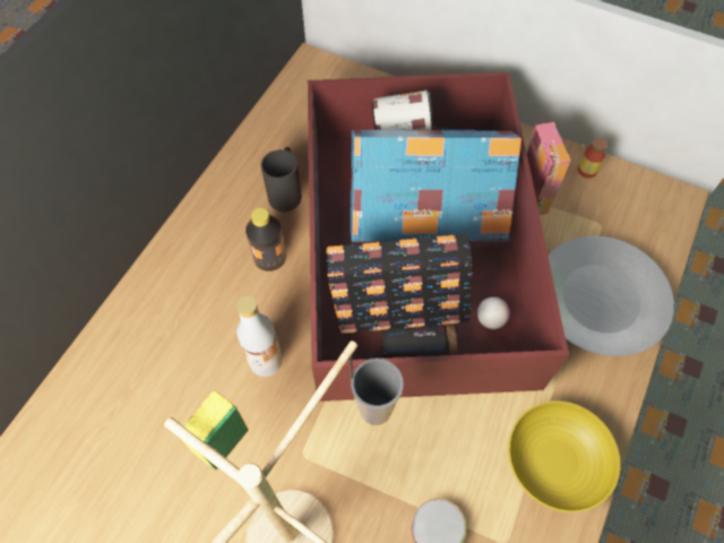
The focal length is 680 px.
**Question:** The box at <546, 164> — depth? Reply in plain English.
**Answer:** The scene depth at the box at <546, 164> is 4.1 feet.

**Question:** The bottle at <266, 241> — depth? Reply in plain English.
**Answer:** The scene depth at the bottle at <266, 241> is 4.0 feet.

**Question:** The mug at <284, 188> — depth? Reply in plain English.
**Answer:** The scene depth at the mug at <284, 188> is 4.3 feet.

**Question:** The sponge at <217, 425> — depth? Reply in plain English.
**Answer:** The scene depth at the sponge at <217, 425> is 2.8 feet.

